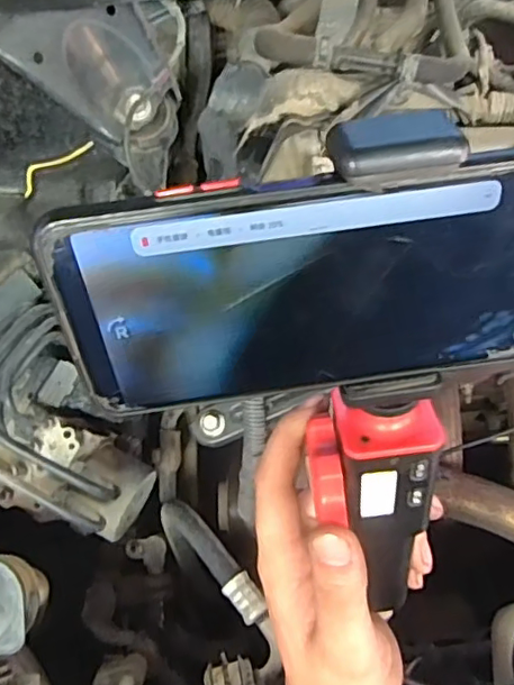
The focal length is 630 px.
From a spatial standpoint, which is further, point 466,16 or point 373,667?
point 466,16

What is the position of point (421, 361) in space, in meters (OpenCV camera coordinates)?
(0.055, 0.006, 0.211)

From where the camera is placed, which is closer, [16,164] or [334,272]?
[334,272]

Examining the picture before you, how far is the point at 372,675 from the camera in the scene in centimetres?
24.8

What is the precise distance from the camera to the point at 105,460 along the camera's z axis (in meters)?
0.590

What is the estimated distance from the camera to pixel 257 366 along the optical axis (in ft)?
0.682

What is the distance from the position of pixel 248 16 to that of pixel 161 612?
0.578 meters

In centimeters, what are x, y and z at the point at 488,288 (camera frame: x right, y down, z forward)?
(7.3, -1.7, 19.6)

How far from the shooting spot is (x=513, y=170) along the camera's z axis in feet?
0.564

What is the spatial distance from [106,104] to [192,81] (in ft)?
0.716

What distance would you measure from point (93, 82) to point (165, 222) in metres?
0.408

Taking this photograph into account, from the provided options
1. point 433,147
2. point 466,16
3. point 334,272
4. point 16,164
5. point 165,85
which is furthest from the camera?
point 466,16

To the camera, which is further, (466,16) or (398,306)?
(466,16)

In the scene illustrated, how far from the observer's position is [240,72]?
557 mm

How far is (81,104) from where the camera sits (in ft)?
1.700

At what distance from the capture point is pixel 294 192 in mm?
170

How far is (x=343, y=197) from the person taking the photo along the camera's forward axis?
0.172 m

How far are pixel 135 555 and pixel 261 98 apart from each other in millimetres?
447

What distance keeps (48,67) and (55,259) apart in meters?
0.391

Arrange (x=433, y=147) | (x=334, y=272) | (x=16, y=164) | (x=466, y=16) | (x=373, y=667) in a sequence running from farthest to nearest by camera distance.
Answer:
(x=466, y=16) > (x=16, y=164) > (x=373, y=667) > (x=334, y=272) > (x=433, y=147)

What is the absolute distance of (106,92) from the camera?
531 mm

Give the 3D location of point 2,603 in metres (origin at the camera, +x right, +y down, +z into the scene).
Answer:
(-0.160, 0.165, 0.398)

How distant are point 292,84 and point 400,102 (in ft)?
0.332
